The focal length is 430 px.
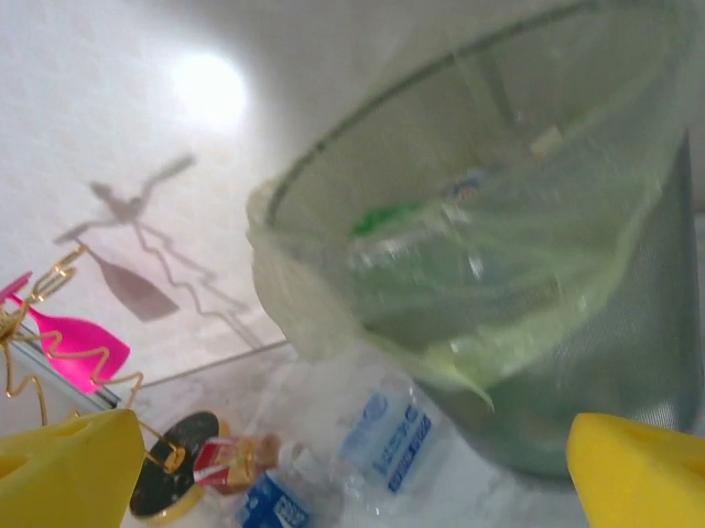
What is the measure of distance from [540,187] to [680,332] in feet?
0.574

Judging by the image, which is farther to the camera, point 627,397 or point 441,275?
point 627,397

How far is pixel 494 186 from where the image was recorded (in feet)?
0.527

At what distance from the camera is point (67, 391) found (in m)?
0.841

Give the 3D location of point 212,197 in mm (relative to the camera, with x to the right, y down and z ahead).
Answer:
(-177, -89, 547)

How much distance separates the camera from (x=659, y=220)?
19.0cm

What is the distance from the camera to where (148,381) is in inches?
33.26

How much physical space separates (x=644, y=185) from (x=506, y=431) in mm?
199

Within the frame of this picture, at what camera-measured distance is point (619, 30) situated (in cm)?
26.0

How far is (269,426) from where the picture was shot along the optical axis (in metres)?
0.570

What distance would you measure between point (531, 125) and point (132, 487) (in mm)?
373

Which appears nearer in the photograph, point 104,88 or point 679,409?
point 679,409

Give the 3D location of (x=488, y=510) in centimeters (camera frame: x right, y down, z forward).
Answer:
(11.2, 19.9, 35.2)

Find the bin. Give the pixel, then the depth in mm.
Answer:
[650,330], 237 mm

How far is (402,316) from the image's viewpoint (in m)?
0.205

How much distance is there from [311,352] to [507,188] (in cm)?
13.5

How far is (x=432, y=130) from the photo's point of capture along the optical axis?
391 millimetres

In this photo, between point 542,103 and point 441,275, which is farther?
point 542,103
